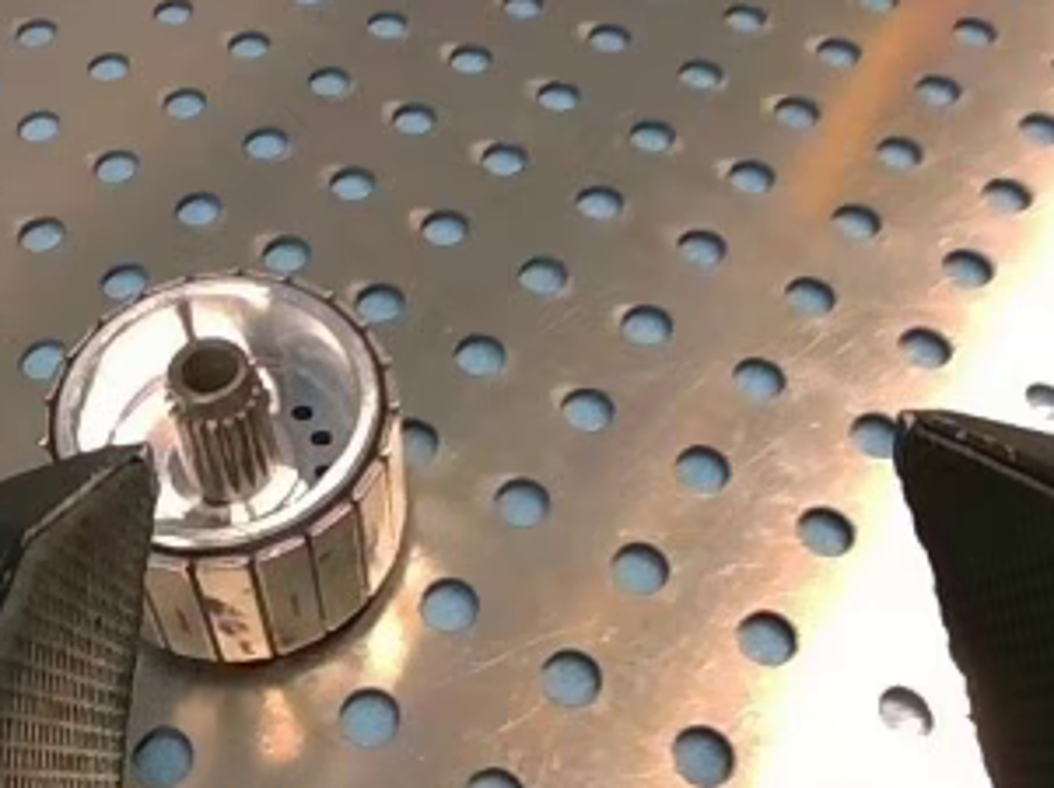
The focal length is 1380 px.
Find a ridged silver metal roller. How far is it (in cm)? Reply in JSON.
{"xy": [243, 379], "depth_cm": 13.8}
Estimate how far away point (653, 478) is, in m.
0.175
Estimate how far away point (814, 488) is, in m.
0.174
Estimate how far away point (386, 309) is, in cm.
19.5
